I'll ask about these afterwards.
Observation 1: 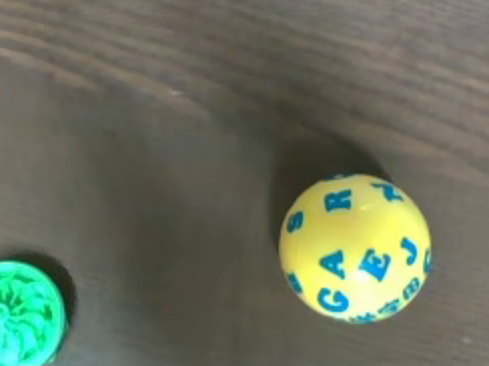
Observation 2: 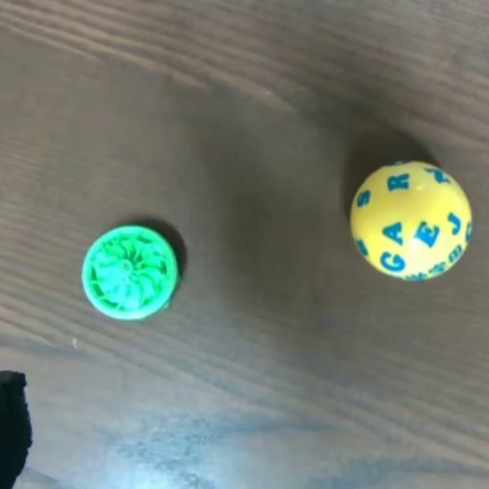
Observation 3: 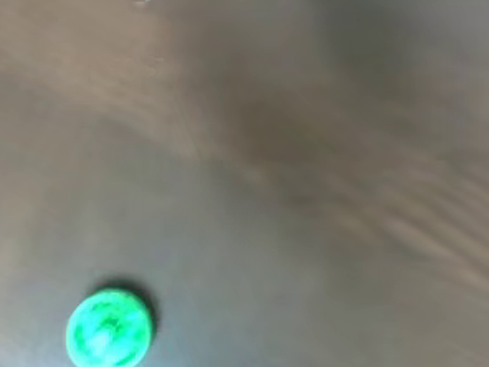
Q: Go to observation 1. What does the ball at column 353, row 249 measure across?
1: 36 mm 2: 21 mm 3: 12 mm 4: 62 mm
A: 4
